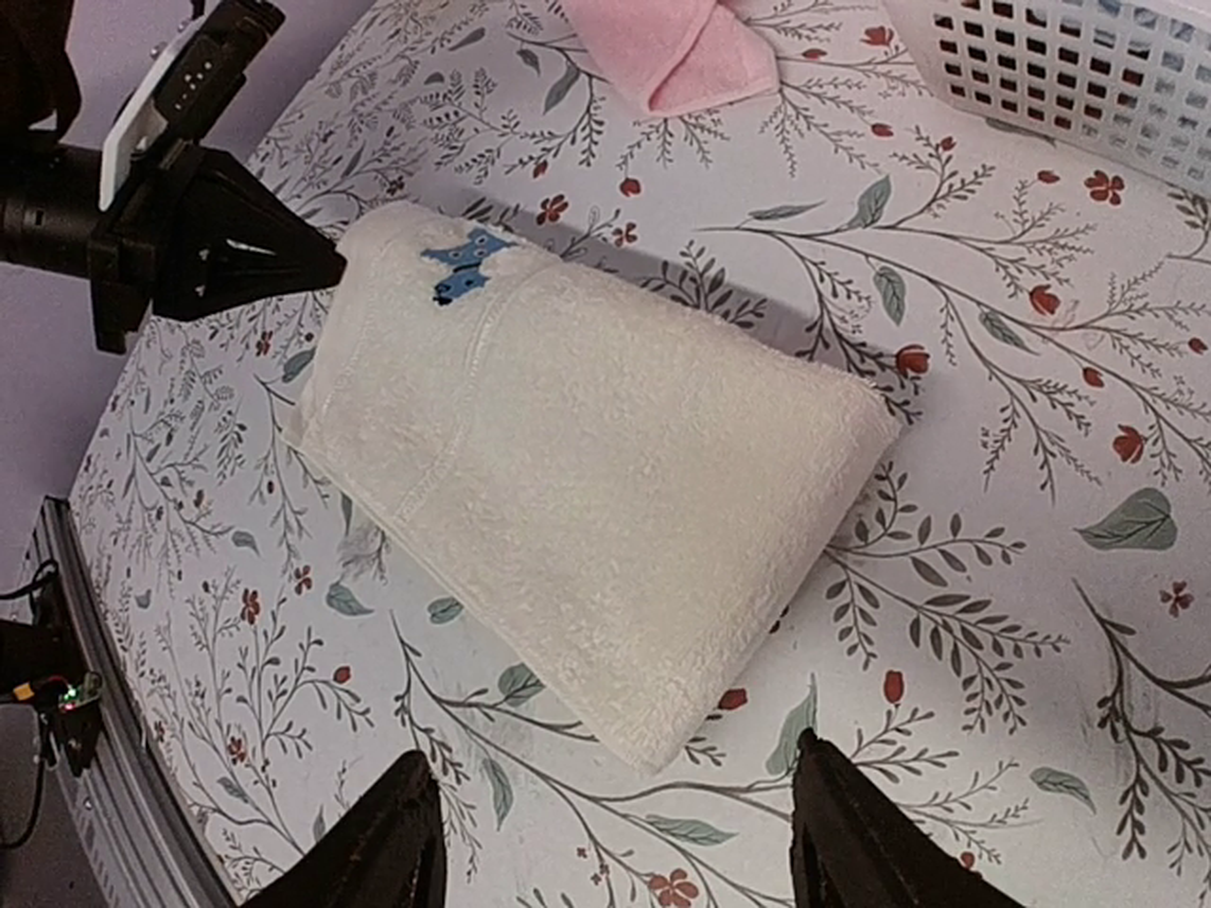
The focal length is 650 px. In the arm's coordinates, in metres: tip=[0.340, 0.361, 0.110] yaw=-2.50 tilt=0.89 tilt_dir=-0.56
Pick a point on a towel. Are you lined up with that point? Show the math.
Towel: at (625, 477)
Spot straight below the gripper: (757, 731)
Gap right in the image: about -0.031 m
Gap up in the image: about 0.079 m
Image right, in the arm's axes = (cos(yaw), sin(yaw)) = (cos(-2.50), sin(-2.50)) = (-0.801, -0.598)
Image up, in the arm's axes = (-sin(yaw), cos(yaw)) = (0.598, -0.801)
Move = gap right * image right + gap up * image up = -0.031 * (-0.801, -0.598) + 0.079 * (0.598, -0.801) = (0.072, -0.045) m
Goal = tip + move = (0.340, 0.361) + (0.072, -0.045) = (0.412, 0.316) m
Distance to move = sqrt(0.072^2 + (-0.045)^2) = 0.085 m
Lined up (within 0.02 m)? 0.085 >= 0.02, so no
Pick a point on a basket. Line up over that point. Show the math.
Basket: at (1107, 76)
Spot straight below the gripper: (757, 731)
Gap right in the image: about 0.148 m
Gap up in the image: about 0.164 m
Image right, in the arm's axes = (cos(yaw), sin(yaw)) = (cos(-2.50), sin(-2.50)) = (-0.801, -0.598)
Image up, in the arm's axes = (-sin(yaw), cos(yaw)) = (0.598, -0.801)
Move = gap right * image right + gap up * image up = 0.148 * (-0.801, -0.598) + 0.164 * (0.598, -0.801) = (-0.020, -0.220) m
Goal = tip + move = (0.340, 0.361) + (-0.020, -0.220) = (0.320, 0.141) m
Distance to move = sqrt((-0.020)^2 + (-0.220)^2) = 0.221 m
Lined up to begin with (within 0.02 m)? 0.221 >= 0.02, so no
